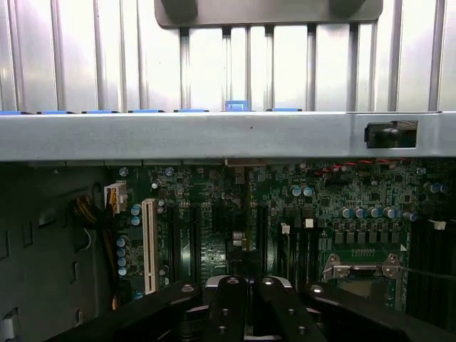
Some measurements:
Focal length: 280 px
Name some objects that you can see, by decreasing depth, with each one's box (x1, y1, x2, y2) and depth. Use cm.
1. black memory slot: [167, 207, 181, 283]; 25.8 cm
2. green computer motherboard: [111, 159, 456, 311]; 25.8 cm
3. cylindrical capacitor: [116, 235, 129, 248]; 25.4 cm
4. black memory slot: [190, 204, 201, 284]; 25.3 cm
5. cylindrical capacitor: [130, 216, 140, 226]; 25.1 cm
6. black memory slot: [256, 204, 268, 274]; 25.1 cm
7. cylindrical capacitor: [130, 204, 142, 216]; 25.1 cm
8. cylindrical capacitor: [291, 185, 301, 197]; 25.1 cm
9. cylindrical capacitor: [383, 207, 396, 219]; 25.0 cm
10. cylindrical capacitor: [403, 212, 418, 222]; 25.0 cm
11. cylindrical capacitor: [339, 207, 351, 218]; 25.0 cm
12. cylindrical capacitor: [353, 207, 364, 219]; 25.0 cm
13. cylindrical capacitor: [368, 207, 380, 218]; 25.0 cm
14. cylindrical capacitor: [424, 182, 441, 194]; 24.8 cm
15. white connector slot: [142, 199, 158, 294]; 24.4 cm
16. white connector slot: [104, 182, 128, 214]; 23.8 cm
17. blue plastic clip: [225, 100, 249, 112]; 14.1 cm

